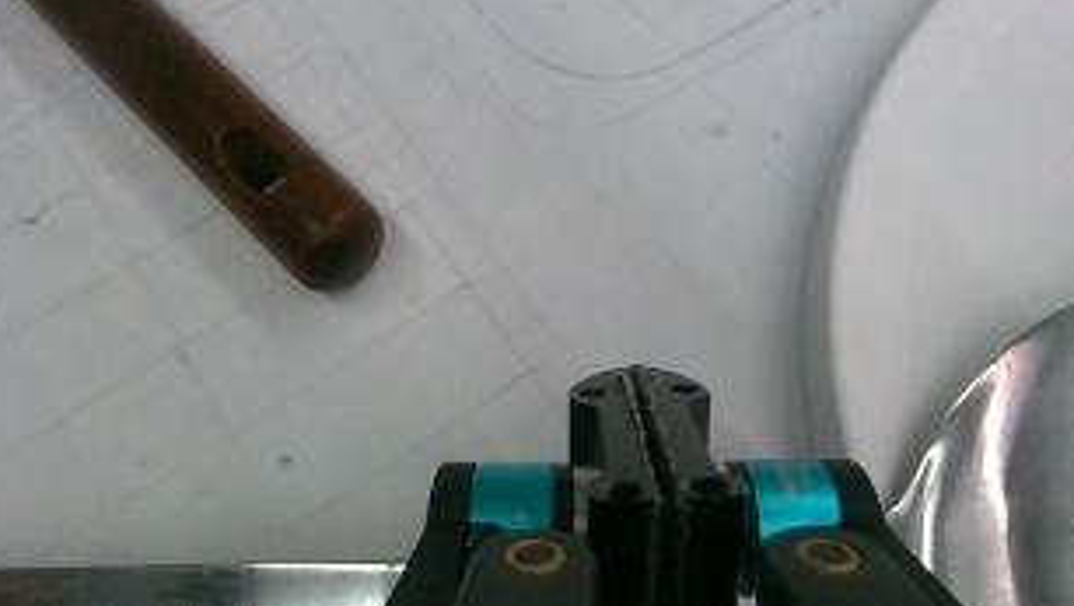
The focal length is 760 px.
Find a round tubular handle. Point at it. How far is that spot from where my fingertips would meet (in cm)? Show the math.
Where the fingertips would meet: pixel (613, 449), depth ≈ 11.2 cm
Round tubular handle: pixel (292, 201), depth ≈ 12.0 cm
Forward = object depth − fingertip depth = 12.0 − 11.2 = 0.8 cm
Right of the fingertips ≈ -5.0 cm
Down from the fingertips ≈ -3.9 cm
Straight-line distance = √(forward² + right² + down²) = √(0.8² + (-5.0)² + (-3.9)²) = 6.4 cm
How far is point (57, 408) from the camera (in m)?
0.130
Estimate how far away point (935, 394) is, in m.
0.116
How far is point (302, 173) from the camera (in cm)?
12.1
